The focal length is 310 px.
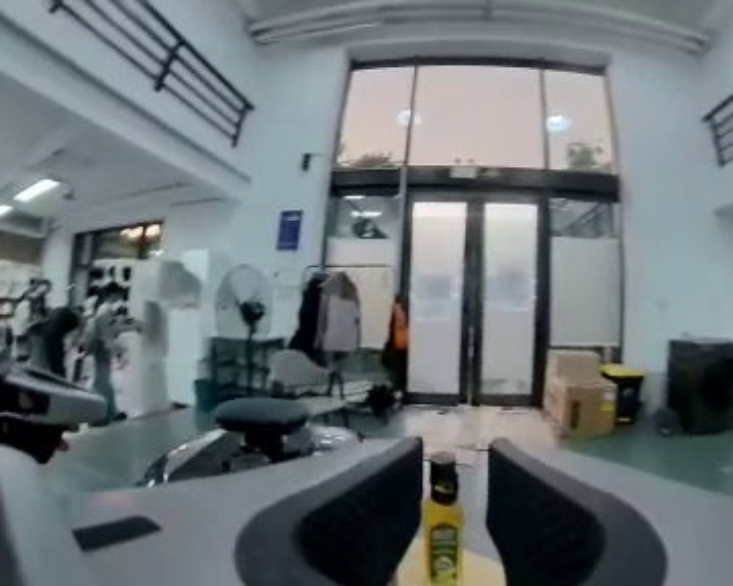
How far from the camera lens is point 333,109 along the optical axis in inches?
143.80

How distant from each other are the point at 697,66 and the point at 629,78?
1266 millimetres

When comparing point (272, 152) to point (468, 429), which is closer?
point (468, 429)

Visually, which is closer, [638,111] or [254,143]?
[638,111]

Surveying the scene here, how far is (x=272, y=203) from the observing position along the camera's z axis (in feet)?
12.178

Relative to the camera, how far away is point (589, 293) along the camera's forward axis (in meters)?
2.806

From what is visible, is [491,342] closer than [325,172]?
Yes

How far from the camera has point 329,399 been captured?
2.288 m

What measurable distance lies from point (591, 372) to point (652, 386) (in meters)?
0.745

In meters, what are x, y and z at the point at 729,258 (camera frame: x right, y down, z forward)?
(4.113, -0.413, 1.949)

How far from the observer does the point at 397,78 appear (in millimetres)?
3712

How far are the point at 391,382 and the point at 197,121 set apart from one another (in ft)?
11.298

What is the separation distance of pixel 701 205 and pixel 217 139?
5.638m

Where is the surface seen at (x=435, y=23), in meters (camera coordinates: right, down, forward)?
(0.666, -3.522, 3.180)

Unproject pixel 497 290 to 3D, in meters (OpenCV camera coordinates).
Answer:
(1.407, -0.021, 3.133)

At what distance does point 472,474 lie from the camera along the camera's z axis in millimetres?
1810

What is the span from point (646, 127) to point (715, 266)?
74.92 inches

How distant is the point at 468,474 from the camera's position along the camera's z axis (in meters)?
1.817

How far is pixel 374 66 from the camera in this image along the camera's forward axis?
3.821 metres

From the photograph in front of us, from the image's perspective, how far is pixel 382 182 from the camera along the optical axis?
140.31 inches

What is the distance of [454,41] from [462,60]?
0.318 meters
